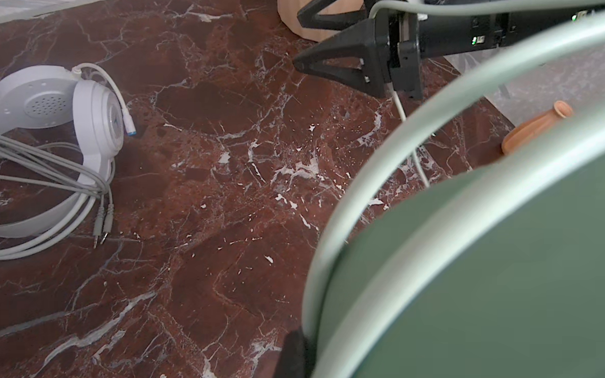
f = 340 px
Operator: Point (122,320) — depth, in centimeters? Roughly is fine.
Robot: 41 centimeters
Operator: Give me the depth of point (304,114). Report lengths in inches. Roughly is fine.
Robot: 23 inches
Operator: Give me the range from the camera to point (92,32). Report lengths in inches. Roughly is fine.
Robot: 22 inches
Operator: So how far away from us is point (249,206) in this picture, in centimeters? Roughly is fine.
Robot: 50 centimeters
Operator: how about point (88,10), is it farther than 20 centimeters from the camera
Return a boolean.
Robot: True
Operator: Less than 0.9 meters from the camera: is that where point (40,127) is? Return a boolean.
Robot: True
